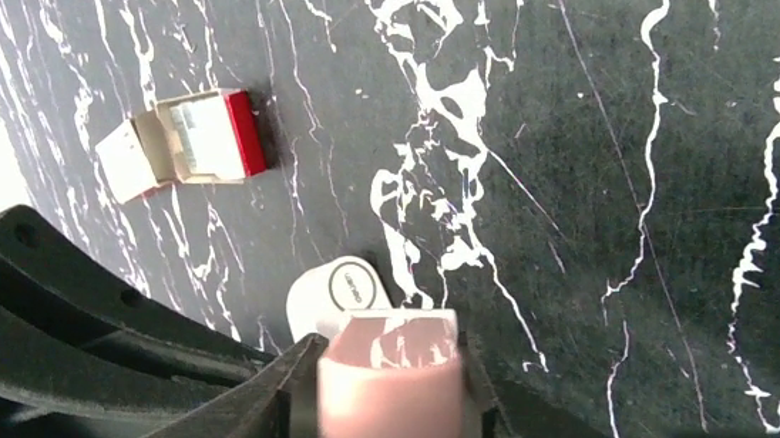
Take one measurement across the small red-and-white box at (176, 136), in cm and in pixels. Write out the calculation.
True size ≈ 4.1 cm
Edges: (170, 100), (185, 182)
Size in the image = √((185 − 170)² + (182 − 100)²) = 83 px
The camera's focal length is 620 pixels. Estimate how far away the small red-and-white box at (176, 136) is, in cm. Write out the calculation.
Depth = focal length × true size / size in the image = 620 × 4.1 / 83 = 30.6 cm
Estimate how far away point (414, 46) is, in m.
0.19
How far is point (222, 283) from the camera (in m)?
0.36
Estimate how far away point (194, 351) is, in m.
0.17
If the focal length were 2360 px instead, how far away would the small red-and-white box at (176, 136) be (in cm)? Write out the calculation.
Depth = focal length × true size / size in the image = 2360 × 4.1 / 83 = 116.6 cm
